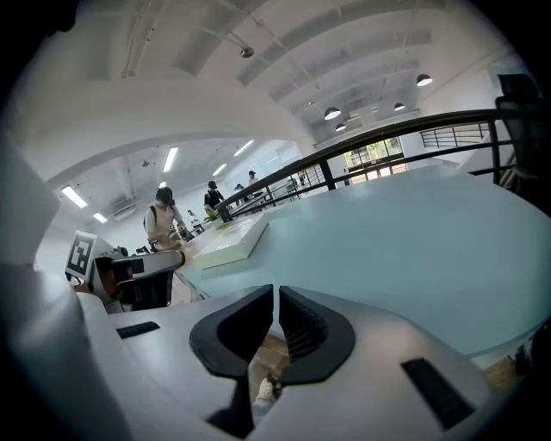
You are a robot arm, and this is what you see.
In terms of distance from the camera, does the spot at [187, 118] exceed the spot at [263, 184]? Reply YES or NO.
YES
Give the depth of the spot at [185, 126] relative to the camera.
1.210 meters
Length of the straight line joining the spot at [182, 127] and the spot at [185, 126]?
0.054 meters
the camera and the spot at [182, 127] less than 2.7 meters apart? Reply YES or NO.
YES
